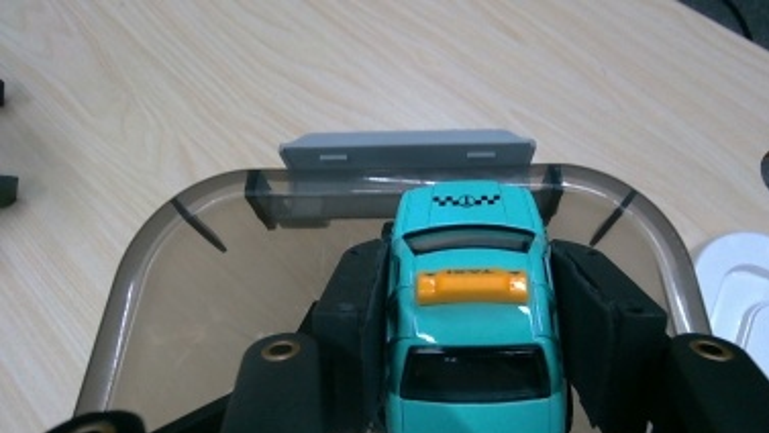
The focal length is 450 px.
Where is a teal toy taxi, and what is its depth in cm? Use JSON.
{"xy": [476, 393], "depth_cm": 8.0}
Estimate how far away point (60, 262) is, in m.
0.27
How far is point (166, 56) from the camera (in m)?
0.33
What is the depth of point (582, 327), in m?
0.08
